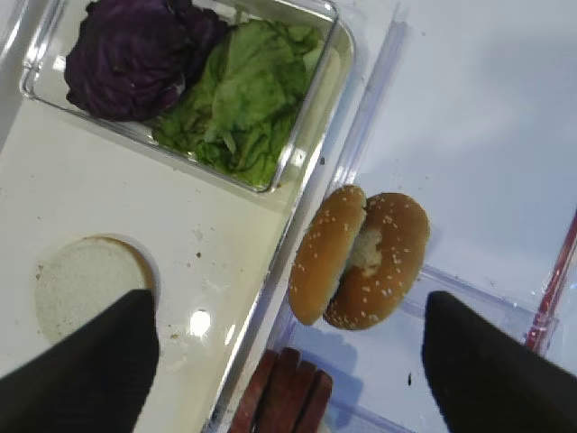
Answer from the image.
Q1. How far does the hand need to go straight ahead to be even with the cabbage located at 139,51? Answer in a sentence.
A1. The approach-axis offset between the TCP and the cabbage located at 139,51 is 22.2 centimetres.

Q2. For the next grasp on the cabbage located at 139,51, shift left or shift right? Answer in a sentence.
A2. Measured against the claw, the cabbage located at 139,51 lies left.

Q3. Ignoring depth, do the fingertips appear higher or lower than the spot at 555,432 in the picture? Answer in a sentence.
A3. The fingertips are higher in the picture.

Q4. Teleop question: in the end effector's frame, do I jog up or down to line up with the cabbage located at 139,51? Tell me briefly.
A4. Go up.

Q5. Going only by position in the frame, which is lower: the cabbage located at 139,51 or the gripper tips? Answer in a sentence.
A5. In the frame, the gripper tips appear lower than the cabbage located at 139,51.

